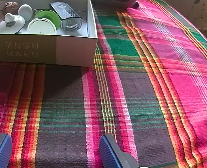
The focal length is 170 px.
Operator: Let me know the depth of the shallow green cardboard box at pixel (4,50). Report lengths in cm. Digits only.
Robot: 15.1
Operator: Which one is more distant from the lens: the spot at (108,14) or the spot at (21,100)?
Robot: spot at (108,14)
Operator: How far does the spot at (50,22) lie from the point of view of this shot? Report lengths in cm. Digits only.
Robot: 17.5
Operator: Check whether the distance from the camera to the spot at (110,140) is below 22 cm.
Robot: Yes.
